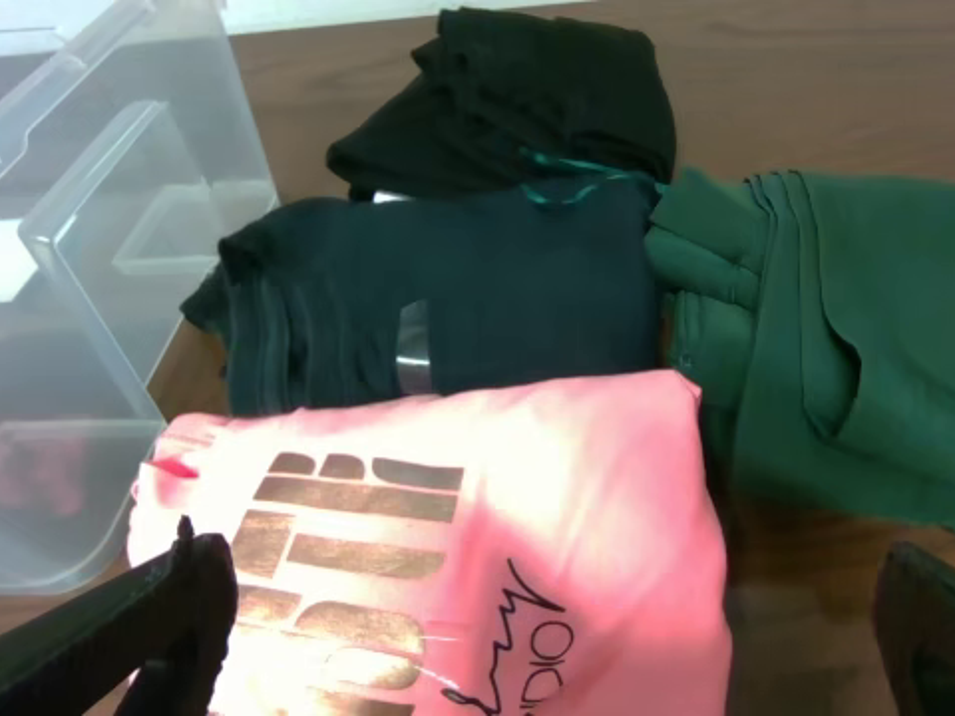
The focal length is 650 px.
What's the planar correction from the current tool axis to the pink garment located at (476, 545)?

2.0 centimeters to the left; 4.1 centimeters down

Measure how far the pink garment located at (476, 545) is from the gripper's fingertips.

About 7.3 centimeters

